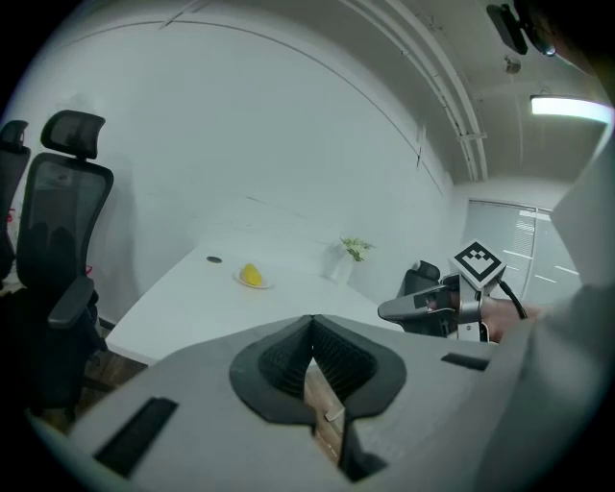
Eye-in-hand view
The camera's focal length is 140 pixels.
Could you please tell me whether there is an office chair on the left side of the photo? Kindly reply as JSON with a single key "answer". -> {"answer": "yes"}
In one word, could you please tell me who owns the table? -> Unknown
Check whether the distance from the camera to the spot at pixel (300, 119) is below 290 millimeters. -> no
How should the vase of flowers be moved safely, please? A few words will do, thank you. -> Grip the vase gently, keeping it upright.
